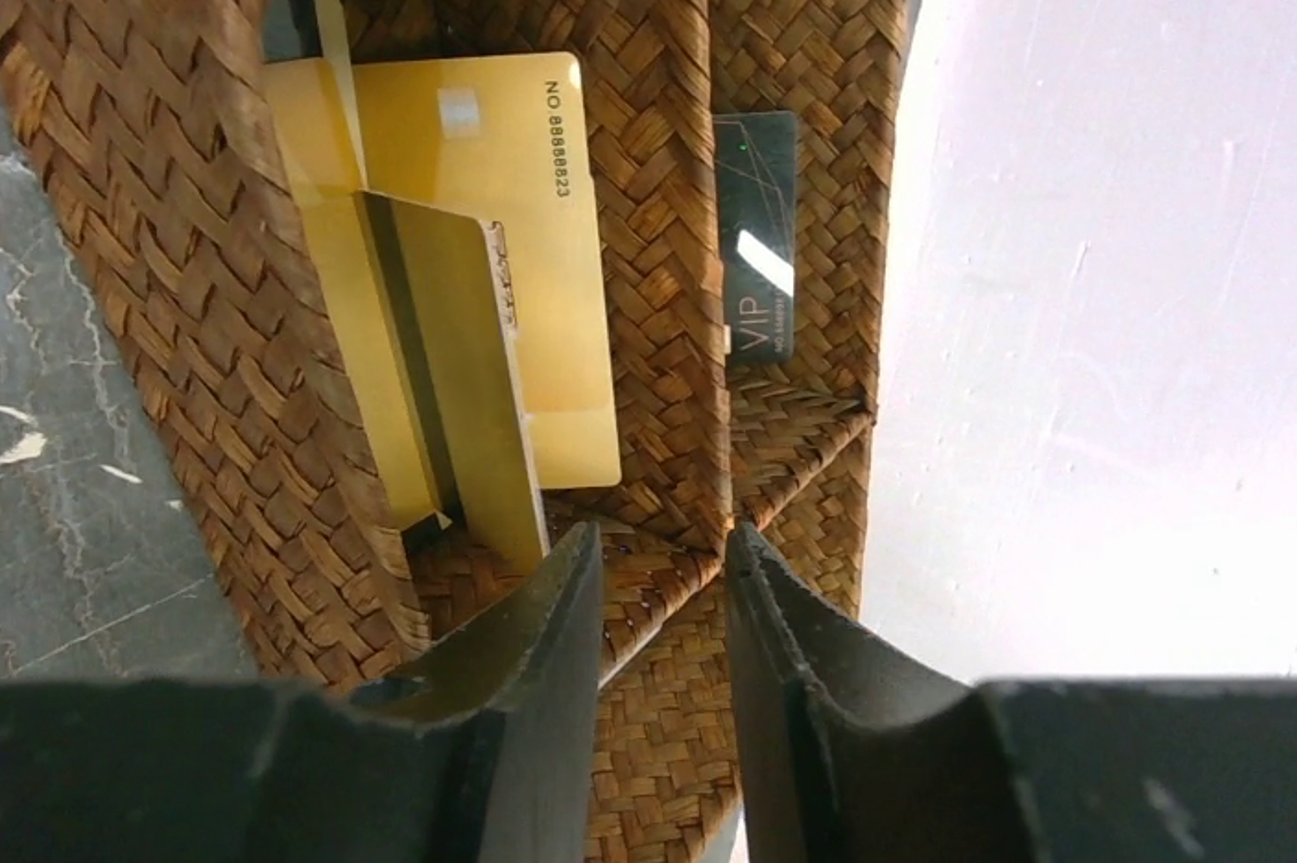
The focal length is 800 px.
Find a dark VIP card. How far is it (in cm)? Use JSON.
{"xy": [757, 240], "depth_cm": 26.5}
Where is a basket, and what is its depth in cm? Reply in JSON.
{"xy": [650, 277], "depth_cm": 18.7}
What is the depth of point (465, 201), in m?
0.184
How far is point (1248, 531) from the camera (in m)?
0.368
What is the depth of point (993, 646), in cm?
43.6
